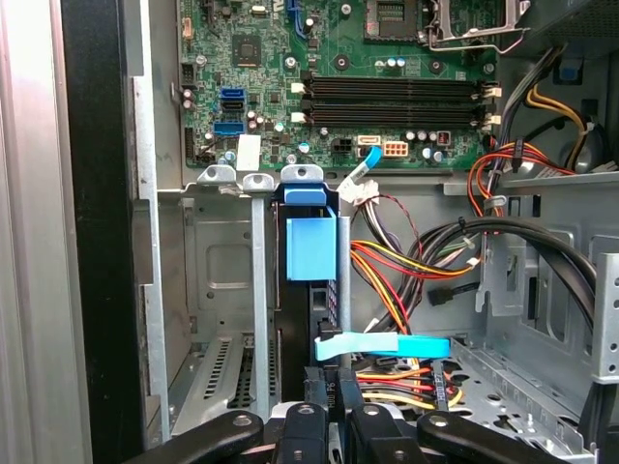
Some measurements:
quick q: the disk at pixel (309, 251) farther from cam than the motherboard at pixel (291, 58)? (yes/no)
No
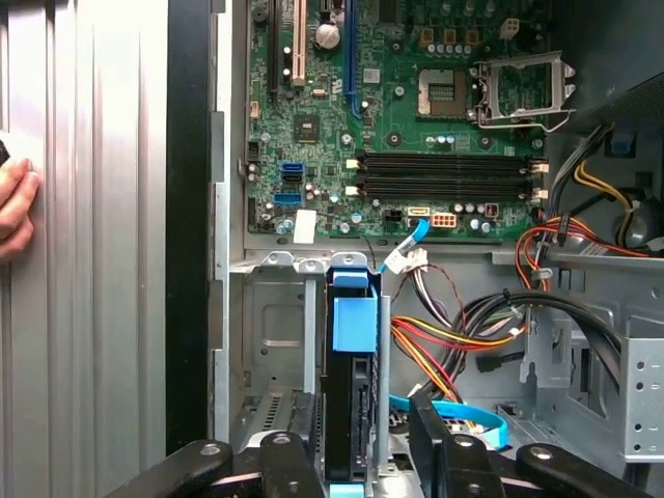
quick q: the small white tag at pixel (305, 225) farther from cam than the spot at (131, 21)? (yes/no)
No
